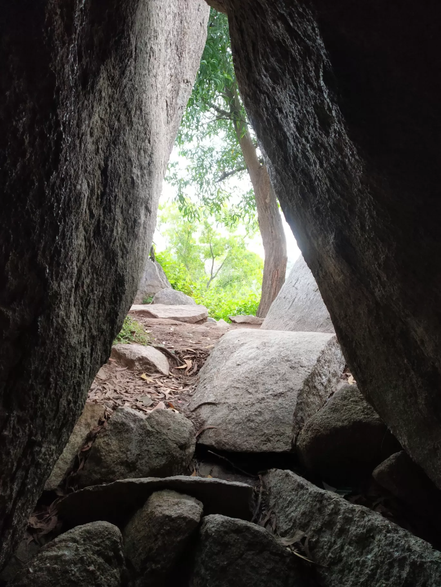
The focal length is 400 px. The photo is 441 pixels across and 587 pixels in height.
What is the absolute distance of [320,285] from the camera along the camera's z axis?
2.49m

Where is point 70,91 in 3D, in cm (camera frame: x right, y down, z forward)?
(-58, -78, 154)

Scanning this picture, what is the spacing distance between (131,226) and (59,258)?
93 cm

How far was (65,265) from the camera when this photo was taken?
64.7 inches

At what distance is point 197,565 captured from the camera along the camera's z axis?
170 cm

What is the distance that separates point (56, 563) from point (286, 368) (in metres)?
2.28

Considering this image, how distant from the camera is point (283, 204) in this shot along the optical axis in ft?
8.63

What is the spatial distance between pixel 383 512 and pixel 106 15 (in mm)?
2778

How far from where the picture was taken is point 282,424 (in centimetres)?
283

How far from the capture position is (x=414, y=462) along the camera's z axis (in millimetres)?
2047

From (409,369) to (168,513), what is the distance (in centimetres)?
130

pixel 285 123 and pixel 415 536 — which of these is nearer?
pixel 415 536

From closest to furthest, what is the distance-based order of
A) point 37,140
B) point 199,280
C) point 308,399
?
point 37,140 → point 308,399 → point 199,280

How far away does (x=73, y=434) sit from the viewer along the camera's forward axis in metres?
2.53

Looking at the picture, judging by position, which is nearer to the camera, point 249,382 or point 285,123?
point 285,123

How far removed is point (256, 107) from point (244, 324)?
5.91m

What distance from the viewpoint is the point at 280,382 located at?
3.26 meters

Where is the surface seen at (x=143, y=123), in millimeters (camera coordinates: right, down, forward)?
(-501, -1107, 2584)

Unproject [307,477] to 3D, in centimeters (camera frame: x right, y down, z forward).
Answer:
(55, 117, 254)

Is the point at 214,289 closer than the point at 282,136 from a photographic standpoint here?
No

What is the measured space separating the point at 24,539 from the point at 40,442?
0.65m

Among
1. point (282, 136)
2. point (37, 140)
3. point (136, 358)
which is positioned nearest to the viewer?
point (37, 140)

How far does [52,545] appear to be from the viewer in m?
1.62
